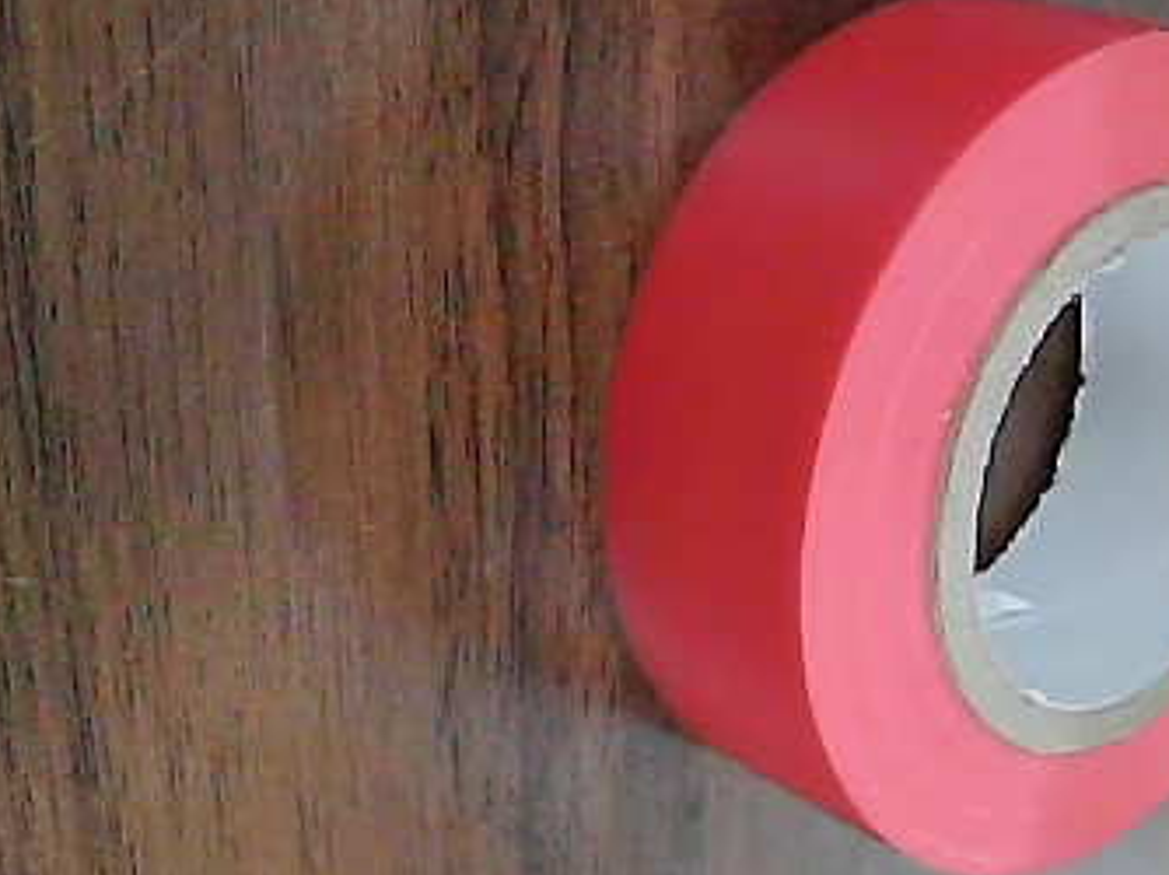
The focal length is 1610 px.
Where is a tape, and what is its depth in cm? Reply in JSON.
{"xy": [964, 166], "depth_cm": 10.3}
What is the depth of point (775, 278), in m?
0.109
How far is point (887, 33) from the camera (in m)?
0.117
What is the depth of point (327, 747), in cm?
11.7
